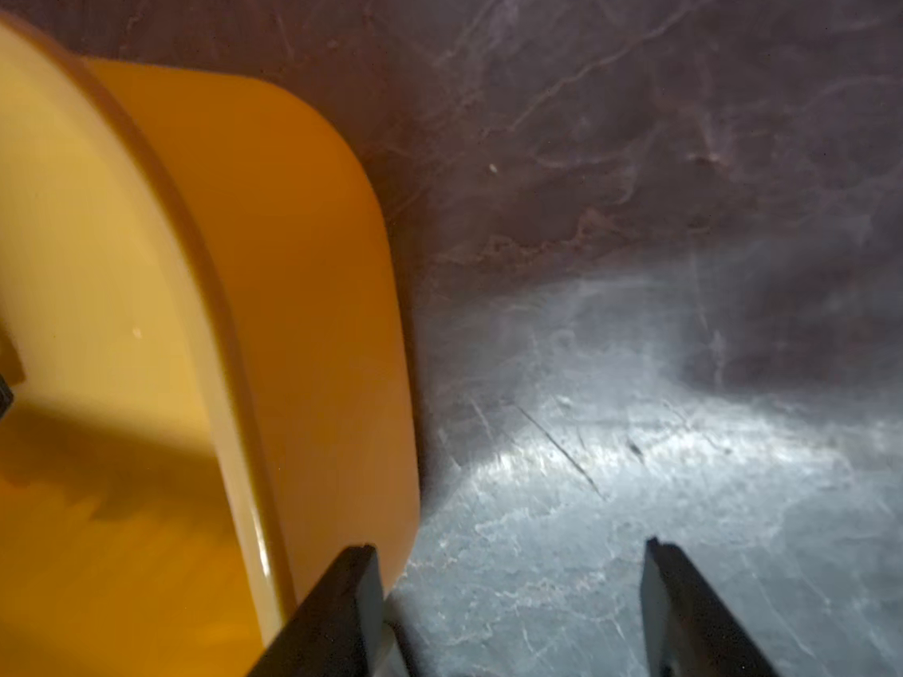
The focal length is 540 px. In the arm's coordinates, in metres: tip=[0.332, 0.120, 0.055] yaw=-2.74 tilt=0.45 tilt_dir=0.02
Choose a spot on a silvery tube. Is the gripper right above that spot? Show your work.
Silvery tube: at (404, 675)
Going straight down, the gripper lands at: (581, 438)
Offset right in the picture ≈ -0.055 m
Offset up in the picture ≈ -0.097 m
Picture right, in the arm's axes = (cos(yaw), sin(yaw)) = (cos(-2.74), sin(-2.74)) = (-0.920, -0.391)
Picture up, in the arm's axes = (-sin(yaw), cos(yaw)) = (0.391, -0.920)
Move = offset right · picture right + offset up · picture up = -0.055 · (-0.920, -0.391) + (-0.097) · (0.391, -0.920) = (0.013, 0.111) m
Goal = tip + move = (0.332, 0.120) + (0.013, 0.111) = (0.345, 0.231) m
Length of the move = √(0.013² + 0.111²) = 0.112 m
Lined up (within 0.02 m)? 0.112 ≥ 0.02, so no
